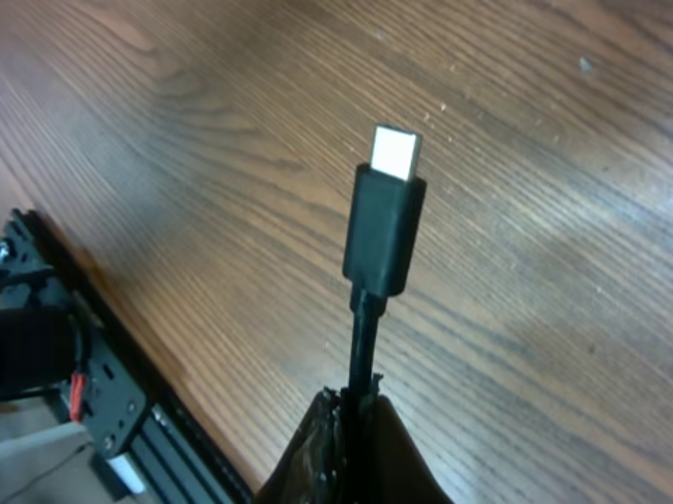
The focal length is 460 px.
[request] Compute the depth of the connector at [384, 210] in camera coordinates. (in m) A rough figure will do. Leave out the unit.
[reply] 0.08
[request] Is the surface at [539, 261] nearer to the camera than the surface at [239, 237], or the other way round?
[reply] surface at [539, 261]
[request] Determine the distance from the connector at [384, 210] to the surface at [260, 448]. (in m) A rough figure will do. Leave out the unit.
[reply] 0.29
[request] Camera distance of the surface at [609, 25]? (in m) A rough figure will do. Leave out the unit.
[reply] 0.21
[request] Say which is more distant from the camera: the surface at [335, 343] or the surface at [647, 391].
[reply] surface at [335, 343]
